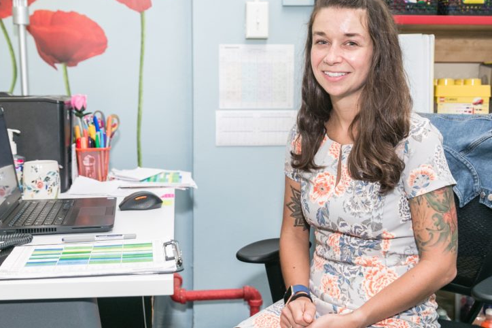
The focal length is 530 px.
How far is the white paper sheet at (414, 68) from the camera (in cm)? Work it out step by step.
Edges: (416, 33), (416, 111)
Actual size across the view ≈ 26.1 cm
Size in the image = 111 - 33 = 78 px
Depth = focal length × actual size / size in the image = 530 × 26.1 / 78 = 177.3 cm
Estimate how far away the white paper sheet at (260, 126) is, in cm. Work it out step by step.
Edges: (215, 124), (293, 124)
Actual size across the view ≈ 29.9 cm
Size in the image = 293 - 215 = 78 px
Depth = focal length × actual size / size in the image = 530 × 29.9 / 78 = 203.2 cm
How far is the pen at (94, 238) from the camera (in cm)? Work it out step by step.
Edges: (61, 240), (136, 235)
Actual size across the view ≈ 16.1 cm
Size in the image = √((136 - 61)² + (240 - 235)²) = 75 px
Depth = focal length × actual size / size in the image = 530 × 16.1 / 75 = 113.8 cm
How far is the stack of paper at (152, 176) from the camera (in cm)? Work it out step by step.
Edges: (108, 177), (192, 178)
Actual size across the view ≈ 28.1 cm
Size in the image = √((192 - 108)² + (178 - 177)²) = 84 px
Depth = focal length × actual size / size in the image = 530 × 28.1 / 84 = 177.3 cm
